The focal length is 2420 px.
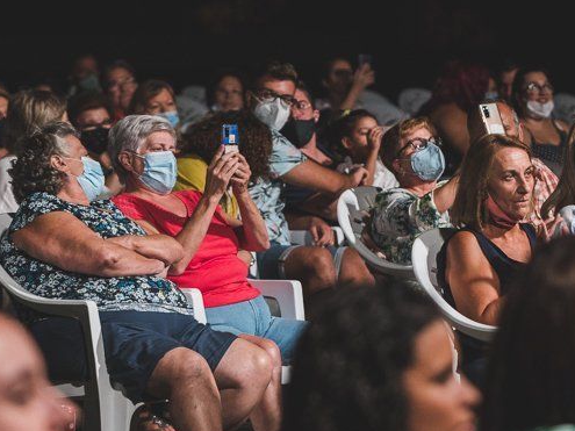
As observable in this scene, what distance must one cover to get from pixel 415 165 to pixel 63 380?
2.88m

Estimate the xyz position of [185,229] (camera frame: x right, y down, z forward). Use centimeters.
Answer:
(-36, 5, 841)

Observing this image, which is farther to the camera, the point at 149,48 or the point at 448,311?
the point at 149,48

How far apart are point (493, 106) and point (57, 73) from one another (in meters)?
13.7

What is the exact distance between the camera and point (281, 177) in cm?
1120

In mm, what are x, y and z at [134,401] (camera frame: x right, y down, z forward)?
(-495, 600, 7809)

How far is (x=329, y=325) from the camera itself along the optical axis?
3.47m

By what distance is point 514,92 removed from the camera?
14.3 metres

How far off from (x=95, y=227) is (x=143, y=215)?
0.76 m

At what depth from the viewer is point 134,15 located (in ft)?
94.5

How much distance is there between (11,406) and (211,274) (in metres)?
5.49

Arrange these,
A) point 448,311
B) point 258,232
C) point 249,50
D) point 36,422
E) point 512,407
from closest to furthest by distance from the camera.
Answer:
1. point 36,422
2. point 512,407
3. point 448,311
4. point 258,232
5. point 249,50

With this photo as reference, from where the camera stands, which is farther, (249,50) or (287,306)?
(249,50)

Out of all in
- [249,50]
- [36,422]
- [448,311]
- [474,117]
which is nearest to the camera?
[36,422]

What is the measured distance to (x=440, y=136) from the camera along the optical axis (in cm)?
1223

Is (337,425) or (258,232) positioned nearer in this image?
(337,425)

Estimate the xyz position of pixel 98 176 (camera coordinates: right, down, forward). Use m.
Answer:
(-0.68, -0.14, 8.75)

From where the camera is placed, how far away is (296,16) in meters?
28.1

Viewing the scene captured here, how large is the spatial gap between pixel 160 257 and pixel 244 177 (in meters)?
0.71

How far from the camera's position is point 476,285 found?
7.67 m

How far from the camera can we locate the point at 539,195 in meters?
9.61

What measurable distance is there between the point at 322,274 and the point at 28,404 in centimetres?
740

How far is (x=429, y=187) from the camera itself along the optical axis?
10.5 meters
